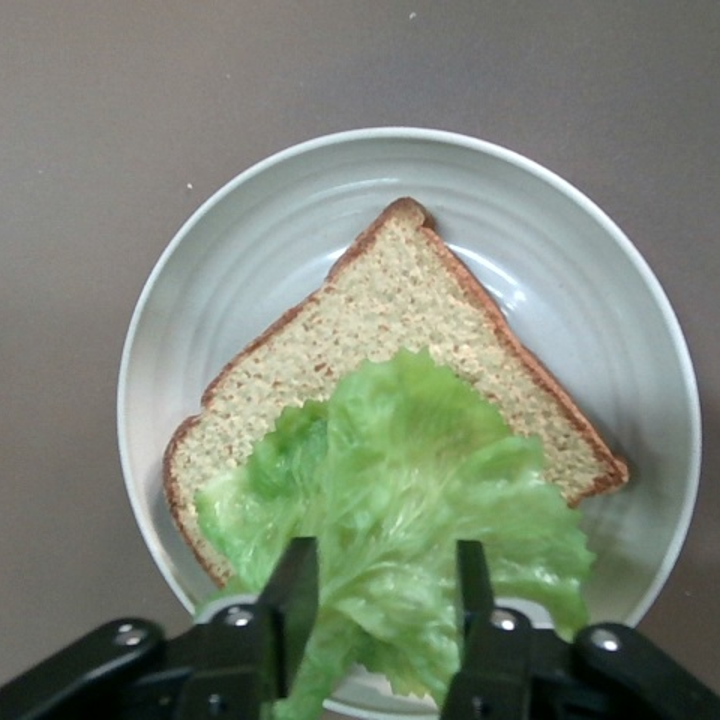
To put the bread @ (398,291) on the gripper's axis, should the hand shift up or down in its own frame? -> Up.
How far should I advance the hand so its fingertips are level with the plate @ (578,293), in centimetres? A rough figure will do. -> ~3 centimetres.
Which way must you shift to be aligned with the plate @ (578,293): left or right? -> Right.
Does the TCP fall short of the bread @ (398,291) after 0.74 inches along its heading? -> Yes.
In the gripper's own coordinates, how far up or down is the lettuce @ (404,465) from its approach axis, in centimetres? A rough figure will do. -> 3 centimetres up.
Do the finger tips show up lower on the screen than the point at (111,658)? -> No.
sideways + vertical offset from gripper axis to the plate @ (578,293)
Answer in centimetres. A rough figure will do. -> 6 centimetres right, 8 centimetres up.
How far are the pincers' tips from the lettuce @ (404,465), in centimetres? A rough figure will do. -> ~3 centimetres.
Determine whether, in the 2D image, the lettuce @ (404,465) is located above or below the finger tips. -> Above.
